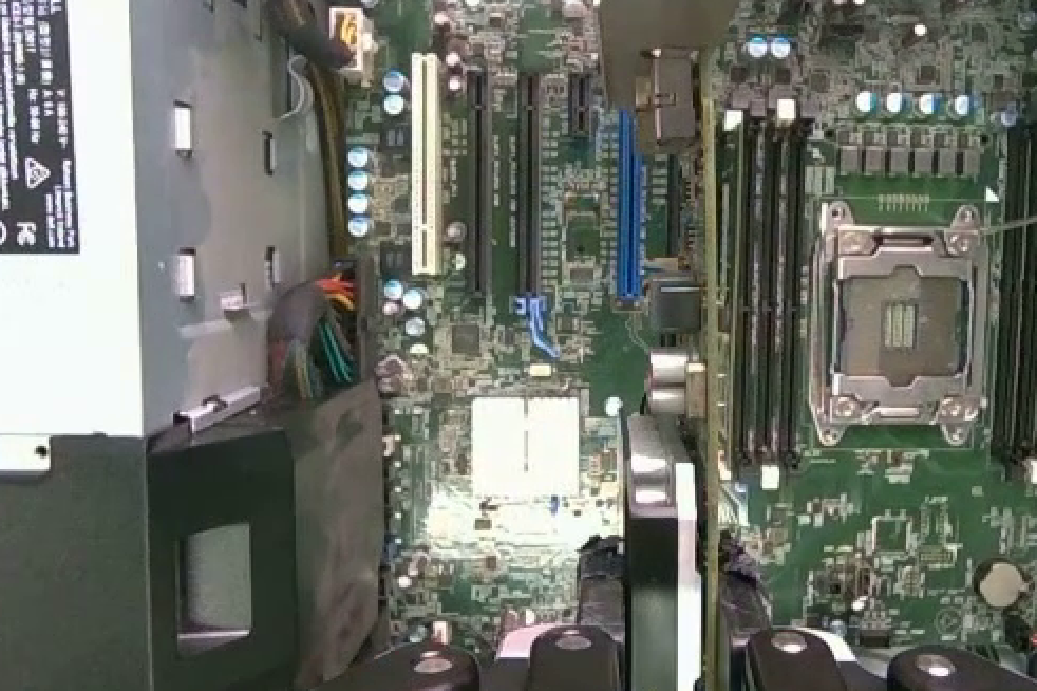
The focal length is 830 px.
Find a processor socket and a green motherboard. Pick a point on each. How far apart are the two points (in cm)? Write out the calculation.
Processor socket: pixel (896, 292), depth ≈ 35.0 cm
Green motherboard: pixel (915, 75), depth ≈ 34.4 cm
Offset in the image plane ≈ 9.1 cm
Depth offset = 35.0 - 34.4 = 0.6 cm
Distance = √(offset in the image plane² + depth offset²) = √(9.1² + 0.6²) = 9.1 cm
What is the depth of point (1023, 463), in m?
0.35
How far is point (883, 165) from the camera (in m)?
0.35
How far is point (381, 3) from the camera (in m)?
0.33
